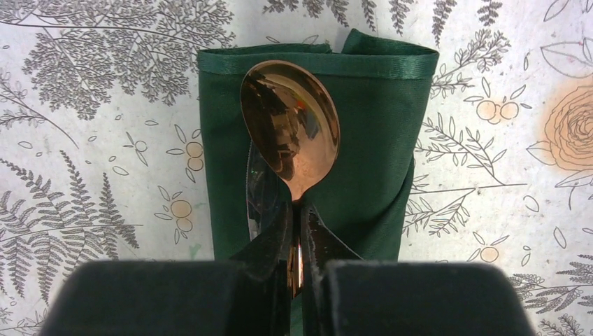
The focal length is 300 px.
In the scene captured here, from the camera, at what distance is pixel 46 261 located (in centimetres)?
19.5

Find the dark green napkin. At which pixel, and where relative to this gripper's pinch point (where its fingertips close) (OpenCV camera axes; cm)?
[370,140], offset (3.6, -3.3, -0.1)

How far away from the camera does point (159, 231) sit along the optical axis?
18.0 cm

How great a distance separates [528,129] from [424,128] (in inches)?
1.93

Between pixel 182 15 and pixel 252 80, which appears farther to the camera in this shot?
pixel 182 15

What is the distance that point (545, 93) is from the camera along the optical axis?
5.51 inches

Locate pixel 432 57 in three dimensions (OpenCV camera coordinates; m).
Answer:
(0.061, -0.052, 0.137)

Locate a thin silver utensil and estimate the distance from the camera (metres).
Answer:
(256, 189), 0.158 metres

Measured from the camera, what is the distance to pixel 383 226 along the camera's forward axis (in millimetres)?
159

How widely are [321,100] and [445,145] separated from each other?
77mm

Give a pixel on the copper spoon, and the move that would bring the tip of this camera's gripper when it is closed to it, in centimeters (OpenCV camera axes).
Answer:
(290, 129), offset (-0.3, -3.4, -3.4)

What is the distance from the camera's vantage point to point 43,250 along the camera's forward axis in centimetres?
19.3

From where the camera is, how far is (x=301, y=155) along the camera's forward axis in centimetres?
11.8

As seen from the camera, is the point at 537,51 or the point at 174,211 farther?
the point at 174,211

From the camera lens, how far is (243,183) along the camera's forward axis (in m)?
0.16

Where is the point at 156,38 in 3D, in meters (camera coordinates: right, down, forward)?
(-0.073, -0.068, 0.153)

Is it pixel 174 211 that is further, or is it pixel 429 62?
pixel 174 211

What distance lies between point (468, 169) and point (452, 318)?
0.14 meters

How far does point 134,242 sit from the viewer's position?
0.18 metres
